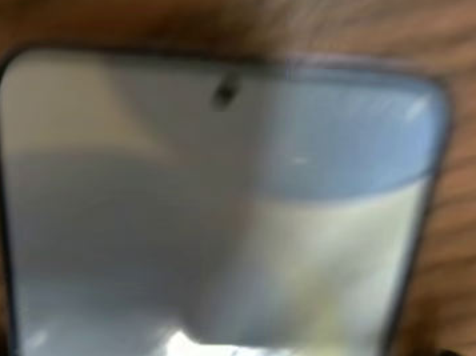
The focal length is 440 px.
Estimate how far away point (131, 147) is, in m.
0.08
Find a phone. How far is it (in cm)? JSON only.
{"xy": [216, 182], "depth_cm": 7.8}
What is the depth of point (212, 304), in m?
0.09
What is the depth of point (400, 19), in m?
0.07
